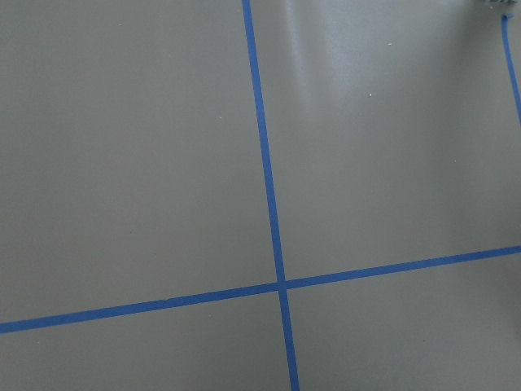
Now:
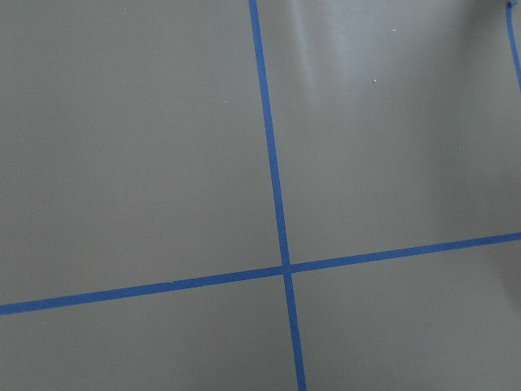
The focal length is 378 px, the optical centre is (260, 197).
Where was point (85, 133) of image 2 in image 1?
[79, 150]
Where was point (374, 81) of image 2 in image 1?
[369, 95]
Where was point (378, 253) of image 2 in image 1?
[375, 269]
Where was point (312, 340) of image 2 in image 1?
[307, 357]
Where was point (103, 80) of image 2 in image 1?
[98, 96]
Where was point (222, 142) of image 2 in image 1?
[217, 158]
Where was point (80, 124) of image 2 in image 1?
[74, 140]
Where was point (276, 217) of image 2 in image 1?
[271, 233]
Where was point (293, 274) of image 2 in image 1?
[288, 291]
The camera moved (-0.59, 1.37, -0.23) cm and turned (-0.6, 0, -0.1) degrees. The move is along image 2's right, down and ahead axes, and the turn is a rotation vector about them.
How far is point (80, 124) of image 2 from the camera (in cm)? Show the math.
In image 1: (74, 140)
Lens distortion: small
With the camera's turn undone = (74, 140) rotated by (0.6, 0, 0.1) degrees = (74, 136)
Shift in y = 136 - 124 = 12 px
Pixels from centre = 136 - 197 = -61 px
Depth = (focal length * move down - pixels from centre * move ahead) / shift = (378 * 1.37 - (-61) * (-0.23)) / 12 = (517.86 - 14.03) / 12 = 503.83 / 12 = 42.0 cm
